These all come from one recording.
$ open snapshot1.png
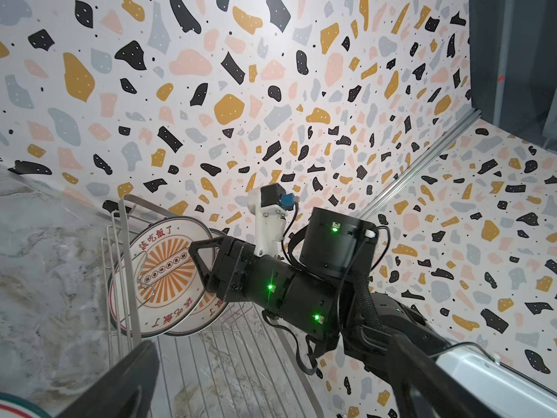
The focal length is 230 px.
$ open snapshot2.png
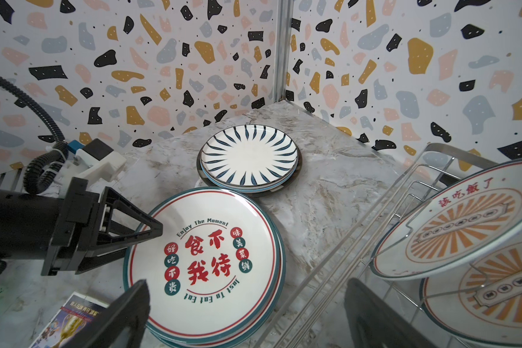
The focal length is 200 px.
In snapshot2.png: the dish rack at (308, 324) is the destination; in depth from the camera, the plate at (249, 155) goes closer
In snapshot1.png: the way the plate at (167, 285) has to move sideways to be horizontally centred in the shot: right.
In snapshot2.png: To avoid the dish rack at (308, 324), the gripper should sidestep left.
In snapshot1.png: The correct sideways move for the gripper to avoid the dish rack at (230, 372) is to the right.
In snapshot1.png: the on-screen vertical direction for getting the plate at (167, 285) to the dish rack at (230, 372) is down
